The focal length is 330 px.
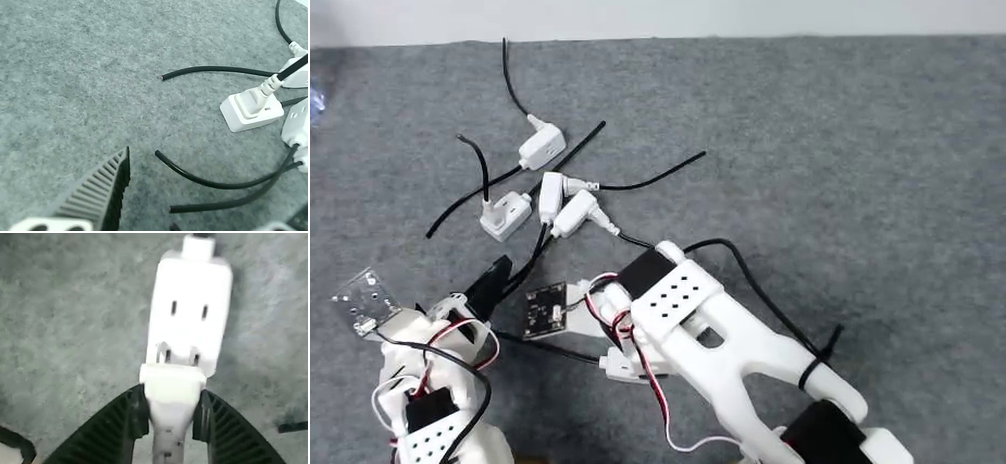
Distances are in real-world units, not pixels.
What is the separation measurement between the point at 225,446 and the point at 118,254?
0.288 ft

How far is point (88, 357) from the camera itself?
16.8 centimetres

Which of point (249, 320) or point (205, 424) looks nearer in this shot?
point (205, 424)

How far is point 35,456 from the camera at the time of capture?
0.21 m

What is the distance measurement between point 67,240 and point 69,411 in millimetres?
91

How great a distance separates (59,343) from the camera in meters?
0.17

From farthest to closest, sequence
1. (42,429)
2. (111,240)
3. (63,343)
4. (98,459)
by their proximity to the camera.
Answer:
(42,429)
(63,343)
(111,240)
(98,459)

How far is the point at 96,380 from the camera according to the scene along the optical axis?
174mm

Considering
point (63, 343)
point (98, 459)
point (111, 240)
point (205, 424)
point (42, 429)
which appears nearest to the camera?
point (98, 459)

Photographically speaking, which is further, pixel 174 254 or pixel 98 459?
pixel 174 254

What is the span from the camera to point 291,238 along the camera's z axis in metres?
0.13

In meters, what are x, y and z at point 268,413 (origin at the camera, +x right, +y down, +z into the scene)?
(0.059, 0.034, 0.168)

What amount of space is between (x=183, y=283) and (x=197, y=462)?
11.5cm

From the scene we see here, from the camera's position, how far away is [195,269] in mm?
120

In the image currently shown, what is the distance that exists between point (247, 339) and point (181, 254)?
51mm

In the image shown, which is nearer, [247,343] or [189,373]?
[189,373]

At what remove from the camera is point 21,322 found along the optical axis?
16.4cm

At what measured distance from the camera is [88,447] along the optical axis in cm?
9.6

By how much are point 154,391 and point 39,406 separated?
9.0cm

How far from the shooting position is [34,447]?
0.670ft

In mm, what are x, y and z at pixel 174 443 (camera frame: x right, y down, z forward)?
(8, 35, 122)

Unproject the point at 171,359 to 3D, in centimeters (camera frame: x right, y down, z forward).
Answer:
(0.7, 0.4, 13.5)
